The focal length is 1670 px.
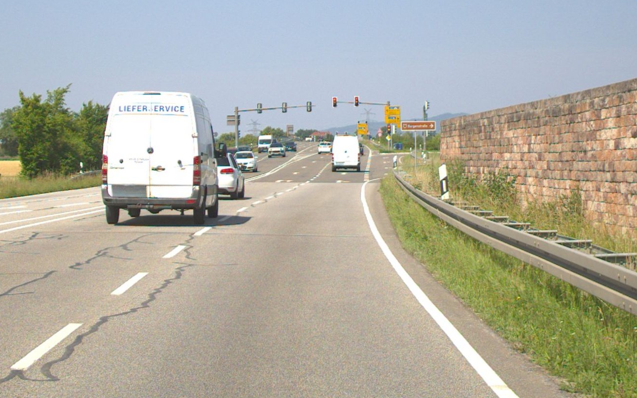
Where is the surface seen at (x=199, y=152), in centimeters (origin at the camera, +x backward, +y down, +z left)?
(-3157, -87, 225)

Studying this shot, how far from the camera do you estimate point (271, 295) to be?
57.5 ft

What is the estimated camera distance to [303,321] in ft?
49.3

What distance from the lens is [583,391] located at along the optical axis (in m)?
10.8

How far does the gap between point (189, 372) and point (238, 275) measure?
870 cm

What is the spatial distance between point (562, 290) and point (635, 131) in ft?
27.8

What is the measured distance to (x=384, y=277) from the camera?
66.6 ft

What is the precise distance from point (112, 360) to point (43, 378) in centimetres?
113

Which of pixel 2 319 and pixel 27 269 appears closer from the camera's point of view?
pixel 2 319

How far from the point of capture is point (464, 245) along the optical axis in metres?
23.1

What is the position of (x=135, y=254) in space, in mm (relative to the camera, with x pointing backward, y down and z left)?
(-23999, 793, 2637)

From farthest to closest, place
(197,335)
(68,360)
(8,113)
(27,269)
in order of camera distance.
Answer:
1. (8,113)
2. (27,269)
3. (197,335)
4. (68,360)

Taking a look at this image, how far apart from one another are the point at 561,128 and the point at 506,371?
18007 mm

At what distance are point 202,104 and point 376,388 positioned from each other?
69.4 ft

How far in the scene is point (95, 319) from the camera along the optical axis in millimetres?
14858

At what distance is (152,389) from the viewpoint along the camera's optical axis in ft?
35.2

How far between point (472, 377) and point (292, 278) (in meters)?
8.39

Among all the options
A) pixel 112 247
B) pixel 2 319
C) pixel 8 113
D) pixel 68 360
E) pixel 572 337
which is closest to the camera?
pixel 68 360

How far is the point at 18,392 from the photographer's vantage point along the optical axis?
10.5 metres

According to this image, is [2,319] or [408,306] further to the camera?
[408,306]

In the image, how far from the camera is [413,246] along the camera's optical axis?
2708cm

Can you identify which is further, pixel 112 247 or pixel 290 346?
pixel 112 247

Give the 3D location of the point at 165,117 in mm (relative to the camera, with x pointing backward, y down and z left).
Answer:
(-31536, -1527, 2887)
